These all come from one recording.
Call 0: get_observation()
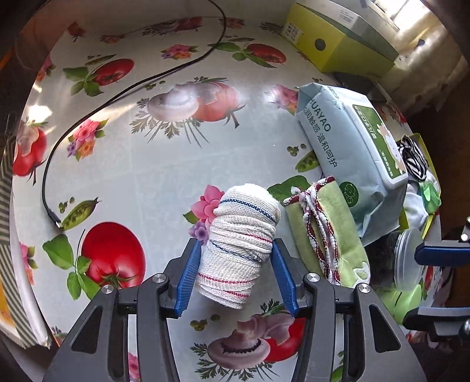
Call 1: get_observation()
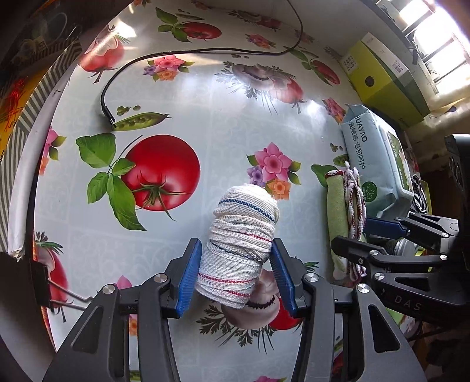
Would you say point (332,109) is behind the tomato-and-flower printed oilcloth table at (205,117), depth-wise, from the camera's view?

yes

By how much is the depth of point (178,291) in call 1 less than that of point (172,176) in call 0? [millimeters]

79

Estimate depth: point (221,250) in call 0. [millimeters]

106

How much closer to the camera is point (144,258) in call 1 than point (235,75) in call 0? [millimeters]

71

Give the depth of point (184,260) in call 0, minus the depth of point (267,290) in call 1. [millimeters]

-51

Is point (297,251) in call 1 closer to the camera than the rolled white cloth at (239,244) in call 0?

no

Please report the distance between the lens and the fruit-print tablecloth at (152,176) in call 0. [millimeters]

146

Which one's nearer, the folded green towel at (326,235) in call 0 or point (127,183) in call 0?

folded green towel at (326,235) in call 0

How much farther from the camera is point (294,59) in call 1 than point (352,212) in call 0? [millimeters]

92

